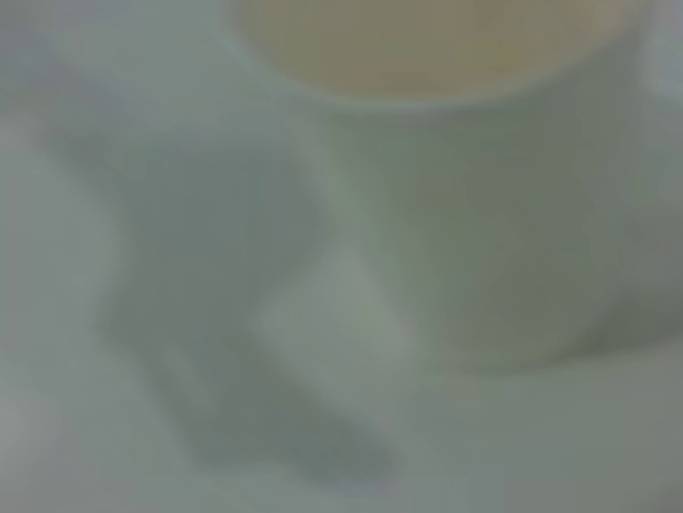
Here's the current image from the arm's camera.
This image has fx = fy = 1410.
Measured from the camera, the farther of point (600, 399) and point (618, 68) is point (600, 399).
Between point (488, 239) and point (215, 453), the object deeper in the scene is point (215, 453).
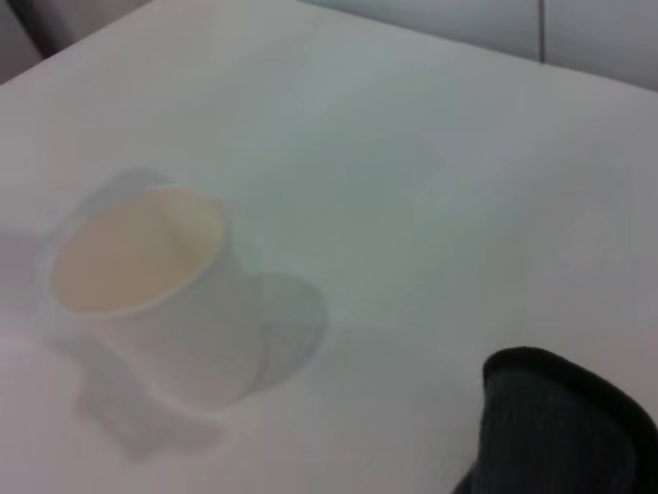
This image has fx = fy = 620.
Measured from the camera, the farther of point (213, 23) and point (442, 102) is point (213, 23).
Between point (146, 362) and point (408, 239), the object deeper in the scene is point (408, 239).
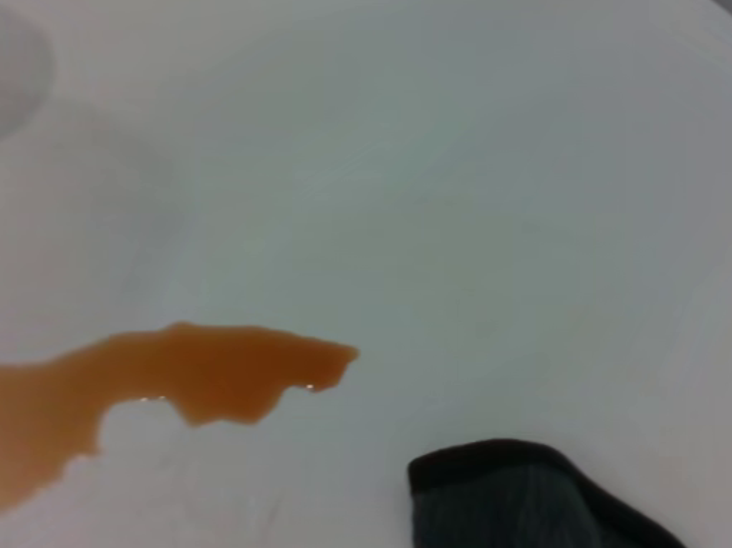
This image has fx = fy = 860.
Measured from the camera, the farther of point (0, 492) and point (383, 286) is point (383, 286).
Between point (179, 25) and point (158, 368), the object deeper in the scene is point (179, 25).
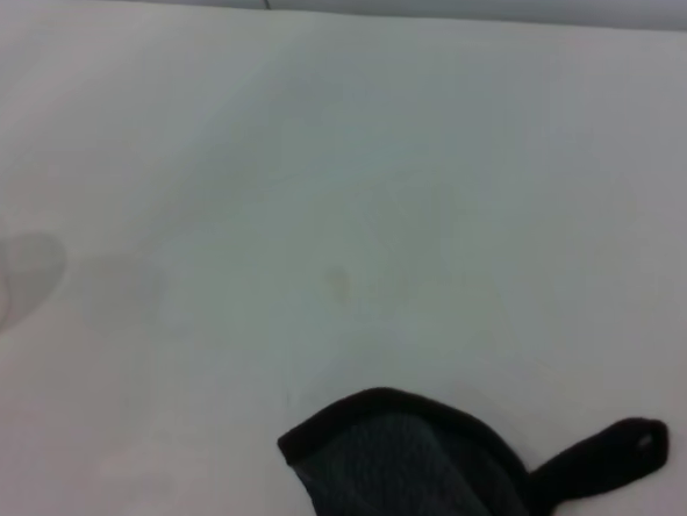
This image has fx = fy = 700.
Measured from the camera, the farther of point (220, 94) and point (68, 495) is point (220, 94).
Between point (16, 91) and point (380, 179), the object deeper in the scene is point (16, 91).
